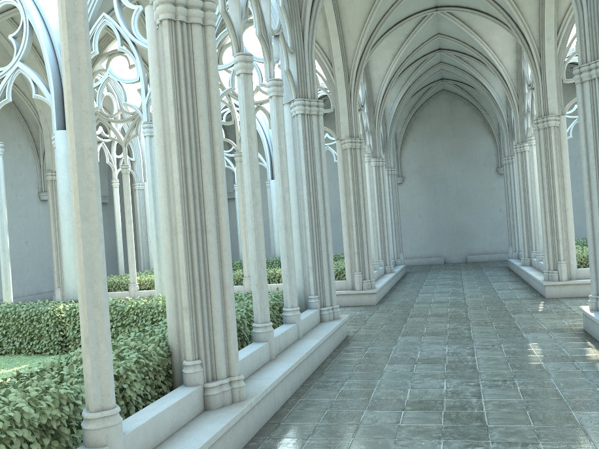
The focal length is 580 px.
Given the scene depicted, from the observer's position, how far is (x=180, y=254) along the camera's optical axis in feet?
16.8

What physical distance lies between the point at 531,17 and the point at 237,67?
8691 millimetres

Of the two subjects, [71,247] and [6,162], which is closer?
[71,247]

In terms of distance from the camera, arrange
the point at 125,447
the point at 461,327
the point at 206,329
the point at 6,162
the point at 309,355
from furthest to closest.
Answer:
the point at 6,162 → the point at 461,327 → the point at 309,355 → the point at 206,329 → the point at 125,447

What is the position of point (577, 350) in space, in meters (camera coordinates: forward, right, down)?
(7.76, 3.75, 1.70)

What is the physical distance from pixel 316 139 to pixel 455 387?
4.85 meters

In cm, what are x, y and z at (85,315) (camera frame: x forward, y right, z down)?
(374, -138, 58)

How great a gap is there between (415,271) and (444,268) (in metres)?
1.24

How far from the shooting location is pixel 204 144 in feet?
17.3

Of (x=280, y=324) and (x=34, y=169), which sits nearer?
(x=280, y=324)

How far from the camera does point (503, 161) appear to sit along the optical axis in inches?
828

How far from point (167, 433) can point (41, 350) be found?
6.50m

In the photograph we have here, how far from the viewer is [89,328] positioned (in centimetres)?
374

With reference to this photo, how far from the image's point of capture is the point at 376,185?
18515 mm

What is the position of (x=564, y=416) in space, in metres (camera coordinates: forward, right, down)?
(5.27, 2.43, 1.76)

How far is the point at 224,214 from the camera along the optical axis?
5.33 meters

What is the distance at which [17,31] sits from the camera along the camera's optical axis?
37.0ft

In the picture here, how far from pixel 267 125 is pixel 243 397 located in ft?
65.4

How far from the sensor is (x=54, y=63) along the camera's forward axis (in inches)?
438

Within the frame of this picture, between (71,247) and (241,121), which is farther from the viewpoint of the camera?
(71,247)

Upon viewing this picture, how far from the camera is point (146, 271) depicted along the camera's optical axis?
1927 centimetres

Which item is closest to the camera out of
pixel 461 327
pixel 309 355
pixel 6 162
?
pixel 309 355

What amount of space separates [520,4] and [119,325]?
1065 cm
